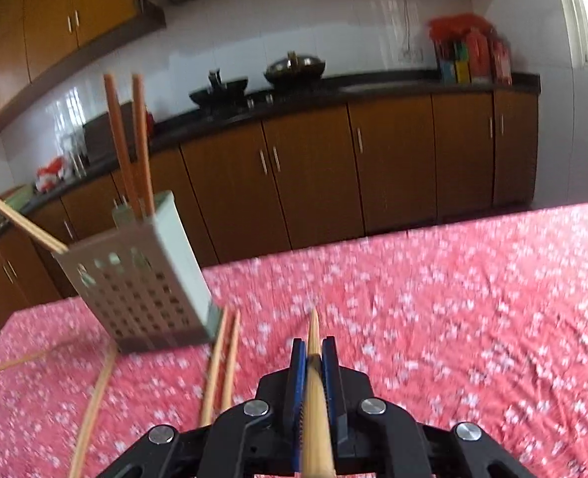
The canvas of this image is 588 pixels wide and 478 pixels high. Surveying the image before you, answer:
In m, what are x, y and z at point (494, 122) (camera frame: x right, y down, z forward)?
(1.010, -0.633, 1.258)

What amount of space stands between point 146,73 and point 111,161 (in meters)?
0.703

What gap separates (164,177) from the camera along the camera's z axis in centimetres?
130.4

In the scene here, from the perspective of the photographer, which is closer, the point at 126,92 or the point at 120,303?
the point at 120,303

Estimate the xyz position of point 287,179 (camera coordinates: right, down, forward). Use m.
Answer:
(-0.030, -0.266, 1.366)

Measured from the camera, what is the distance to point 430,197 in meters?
1.446

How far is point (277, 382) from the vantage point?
8.8 centimetres

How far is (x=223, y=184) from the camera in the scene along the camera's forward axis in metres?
1.351

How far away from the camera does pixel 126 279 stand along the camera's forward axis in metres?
0.248

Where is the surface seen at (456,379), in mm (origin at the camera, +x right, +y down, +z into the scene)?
(124, 105, 193)

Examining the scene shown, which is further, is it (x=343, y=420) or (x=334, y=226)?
(x=334, y=226)

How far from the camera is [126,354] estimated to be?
0.294 m

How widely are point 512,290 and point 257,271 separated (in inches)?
11.86

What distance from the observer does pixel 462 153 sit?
1.339 meters

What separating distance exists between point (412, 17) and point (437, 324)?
2.032 meters

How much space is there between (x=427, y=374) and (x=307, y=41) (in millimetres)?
1851

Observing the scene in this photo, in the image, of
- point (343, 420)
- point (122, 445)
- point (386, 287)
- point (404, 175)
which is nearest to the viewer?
point (343, 420)

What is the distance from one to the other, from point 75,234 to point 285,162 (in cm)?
118.0

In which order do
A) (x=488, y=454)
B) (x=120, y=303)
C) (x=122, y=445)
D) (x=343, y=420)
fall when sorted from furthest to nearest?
(x=120, y=303) → (x=122, y=445) → (x=343, y=420) → (x=488, y=454)

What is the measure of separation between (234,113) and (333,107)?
1.443 ft

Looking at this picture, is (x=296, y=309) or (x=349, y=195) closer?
(x=296, y=309)

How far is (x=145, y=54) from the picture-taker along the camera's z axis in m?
1.481

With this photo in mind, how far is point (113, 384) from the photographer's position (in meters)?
0.255
